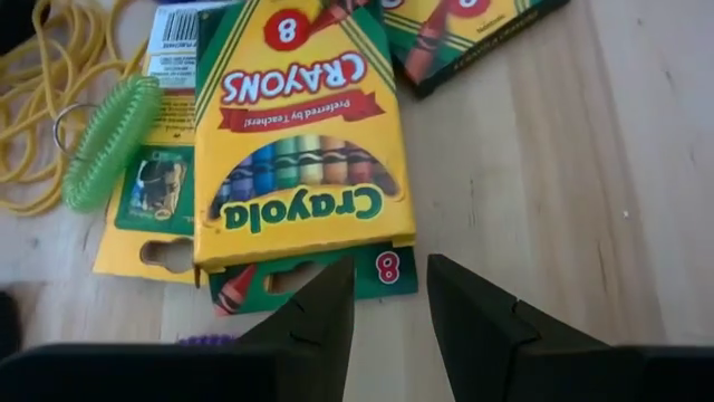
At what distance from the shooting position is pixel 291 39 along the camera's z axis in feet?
0.418

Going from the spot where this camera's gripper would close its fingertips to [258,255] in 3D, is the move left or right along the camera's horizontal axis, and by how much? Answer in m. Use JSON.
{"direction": "left", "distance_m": 0.042}

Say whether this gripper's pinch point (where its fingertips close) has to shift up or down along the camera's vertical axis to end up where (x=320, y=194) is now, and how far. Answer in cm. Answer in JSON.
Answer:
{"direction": "up", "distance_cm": 2.2}

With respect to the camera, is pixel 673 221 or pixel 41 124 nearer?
pixel 673 221

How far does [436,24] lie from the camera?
0.432 ft

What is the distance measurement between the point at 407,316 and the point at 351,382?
0.028 metres

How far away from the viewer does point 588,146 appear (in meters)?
0.122

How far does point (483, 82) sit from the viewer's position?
5.28 inches

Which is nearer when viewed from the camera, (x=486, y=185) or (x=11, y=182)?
(x=486, y=185)

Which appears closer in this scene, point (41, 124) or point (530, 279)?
point (530, 279)

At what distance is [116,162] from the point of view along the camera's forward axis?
133mm

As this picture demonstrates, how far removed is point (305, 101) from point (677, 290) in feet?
0.428

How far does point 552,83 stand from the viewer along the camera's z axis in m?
0.130

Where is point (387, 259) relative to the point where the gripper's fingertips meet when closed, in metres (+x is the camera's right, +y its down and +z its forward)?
(-0.001, -0.002, 0.006)

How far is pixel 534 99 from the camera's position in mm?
129

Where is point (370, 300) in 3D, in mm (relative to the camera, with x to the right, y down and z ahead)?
(4, 32, 122)

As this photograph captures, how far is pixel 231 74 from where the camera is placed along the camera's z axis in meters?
0.128

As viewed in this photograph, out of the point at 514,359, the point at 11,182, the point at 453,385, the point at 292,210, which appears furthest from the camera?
the point at 11,182

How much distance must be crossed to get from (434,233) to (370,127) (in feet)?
0.137

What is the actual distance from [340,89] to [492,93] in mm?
57

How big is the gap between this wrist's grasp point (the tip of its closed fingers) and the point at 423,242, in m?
0.020

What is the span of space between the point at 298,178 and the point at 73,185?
93 millimetres

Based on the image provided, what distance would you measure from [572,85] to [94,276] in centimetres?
19.5

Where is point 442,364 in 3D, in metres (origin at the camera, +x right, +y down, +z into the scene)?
(0.026, 0.051, 0.114)

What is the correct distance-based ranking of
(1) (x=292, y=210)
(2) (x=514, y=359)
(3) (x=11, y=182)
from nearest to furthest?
(2) (x=514, y=359) → (1) (x=292, y=210) → (3) (x=11, y=182)

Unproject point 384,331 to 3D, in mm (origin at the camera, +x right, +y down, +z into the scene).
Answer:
(8, 42, 120)

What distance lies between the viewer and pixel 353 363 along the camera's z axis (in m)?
0.119
